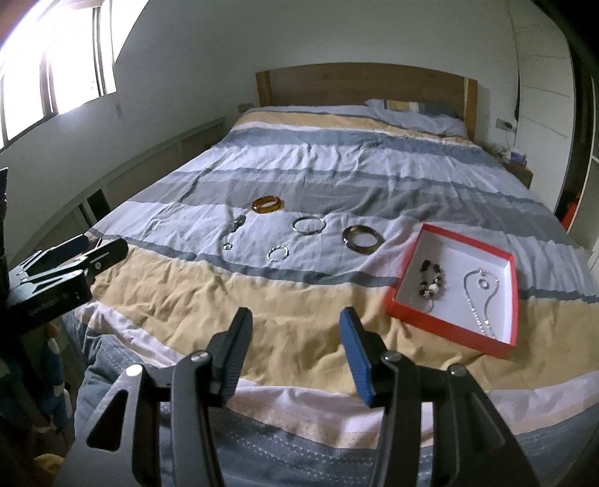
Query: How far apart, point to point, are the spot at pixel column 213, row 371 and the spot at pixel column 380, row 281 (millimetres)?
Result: Straight line: 313 millimetres.
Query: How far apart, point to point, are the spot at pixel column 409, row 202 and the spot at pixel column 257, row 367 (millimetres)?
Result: Straight line: 494 millimetres.
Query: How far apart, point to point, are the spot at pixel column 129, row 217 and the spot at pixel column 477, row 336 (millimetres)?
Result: Straight line: 926 millimetres.
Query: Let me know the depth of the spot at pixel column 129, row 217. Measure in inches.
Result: 24.5 inches.
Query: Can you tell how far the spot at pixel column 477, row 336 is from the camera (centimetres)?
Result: Looks like 21.2 centimetres.
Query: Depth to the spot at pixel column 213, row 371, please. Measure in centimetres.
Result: Around 7.2 centimetres.
